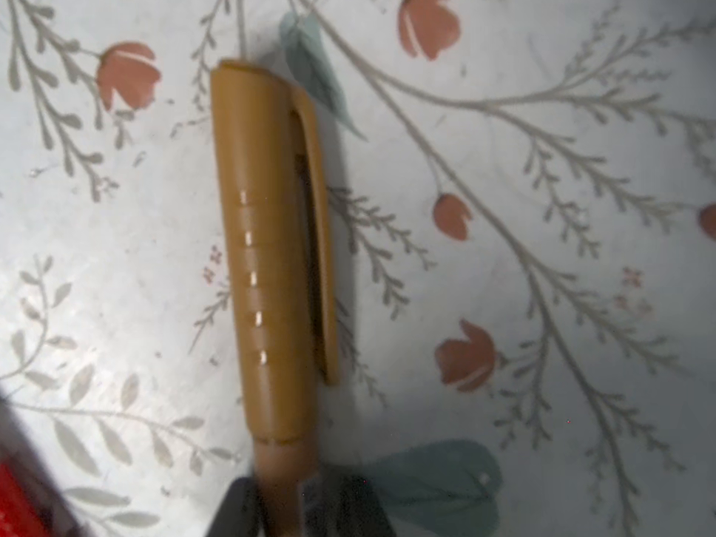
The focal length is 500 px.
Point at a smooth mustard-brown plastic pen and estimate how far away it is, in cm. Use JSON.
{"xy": [262, 112], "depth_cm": 7.8}
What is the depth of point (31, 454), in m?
0.100
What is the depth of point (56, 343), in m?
0.096
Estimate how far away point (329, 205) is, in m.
0.089
